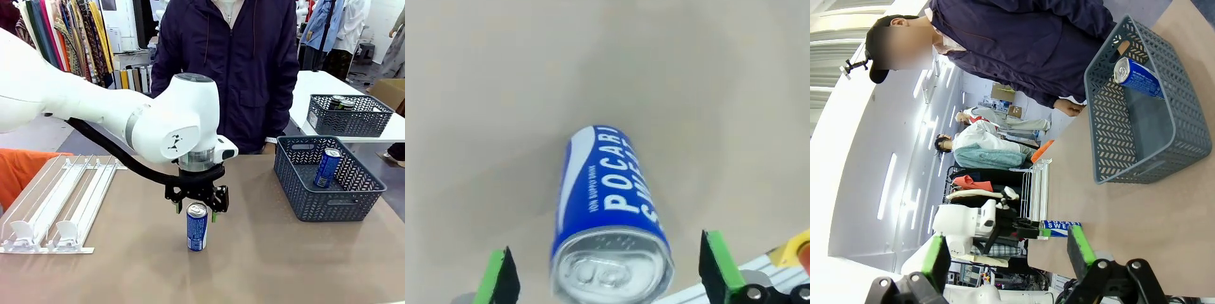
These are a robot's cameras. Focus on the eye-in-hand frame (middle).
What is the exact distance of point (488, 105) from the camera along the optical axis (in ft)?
0.757

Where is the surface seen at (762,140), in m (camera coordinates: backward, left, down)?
(-0.254, -0.125, -0.009)

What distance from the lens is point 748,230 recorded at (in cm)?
28.6

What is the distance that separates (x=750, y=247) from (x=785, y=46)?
0.183 m

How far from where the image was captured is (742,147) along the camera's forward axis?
0.836ft

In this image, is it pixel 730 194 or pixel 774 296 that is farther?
pixel 730 194

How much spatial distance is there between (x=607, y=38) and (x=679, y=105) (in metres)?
0.070

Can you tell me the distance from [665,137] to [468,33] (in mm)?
160

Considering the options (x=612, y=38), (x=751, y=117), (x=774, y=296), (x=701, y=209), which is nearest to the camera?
(x=774, y=296)

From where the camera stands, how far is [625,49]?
0.223 meters

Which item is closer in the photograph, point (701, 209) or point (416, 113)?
point (416, 113)

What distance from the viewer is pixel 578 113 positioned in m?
0.237

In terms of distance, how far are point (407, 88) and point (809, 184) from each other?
0.348 meters

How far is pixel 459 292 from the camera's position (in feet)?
0.968

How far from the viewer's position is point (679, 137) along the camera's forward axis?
0.248 meters

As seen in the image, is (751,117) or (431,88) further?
(751,117)

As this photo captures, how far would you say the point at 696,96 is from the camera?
238 millimetres

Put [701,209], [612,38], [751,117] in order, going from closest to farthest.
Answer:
[612,38]
[751,117]
[701,209]

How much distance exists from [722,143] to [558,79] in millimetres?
132

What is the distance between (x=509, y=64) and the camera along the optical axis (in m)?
0.221

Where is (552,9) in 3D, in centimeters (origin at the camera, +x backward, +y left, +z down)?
(-21.0, 3.6, -9.4)

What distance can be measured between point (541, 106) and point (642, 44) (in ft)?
0.270

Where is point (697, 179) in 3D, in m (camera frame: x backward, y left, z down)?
(-0.263, -0.072, 0.022)
